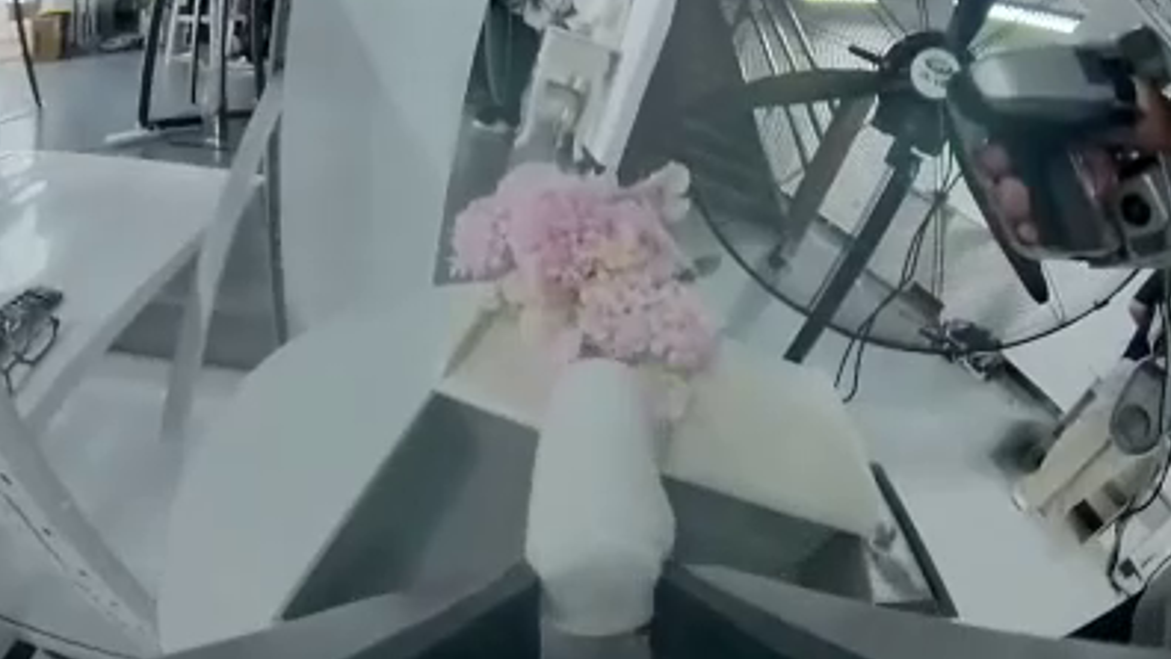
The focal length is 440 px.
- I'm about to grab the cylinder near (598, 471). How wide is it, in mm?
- My estimate is 30 millimetres.
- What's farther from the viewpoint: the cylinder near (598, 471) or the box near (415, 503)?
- That would be the box.
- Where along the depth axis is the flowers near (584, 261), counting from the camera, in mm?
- That's 211 millimetres.
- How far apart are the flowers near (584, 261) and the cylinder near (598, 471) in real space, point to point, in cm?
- About 13.3 centimetres apart.
